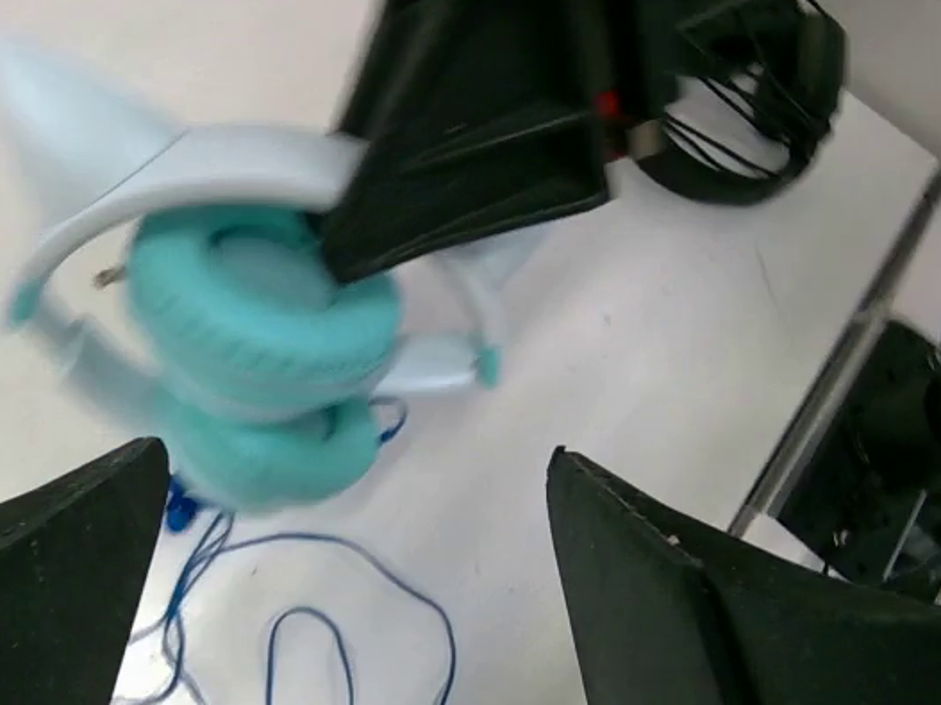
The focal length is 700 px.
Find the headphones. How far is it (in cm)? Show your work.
Location: (793, 47)
Edges: (696, 78), (831, 127)
Span in the image = √((831 − 696)² + (127 − 78)²) = 144 px
Actual span ≈ 10.9 cm
Distance = focal length × actual span / span in the image = 700 × 10.9 / 144 = 53.0 cm
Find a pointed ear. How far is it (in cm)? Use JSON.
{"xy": [79, 131], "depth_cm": 18.0}
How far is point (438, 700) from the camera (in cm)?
37.2
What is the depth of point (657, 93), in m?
0.171
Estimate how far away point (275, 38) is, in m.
0.508
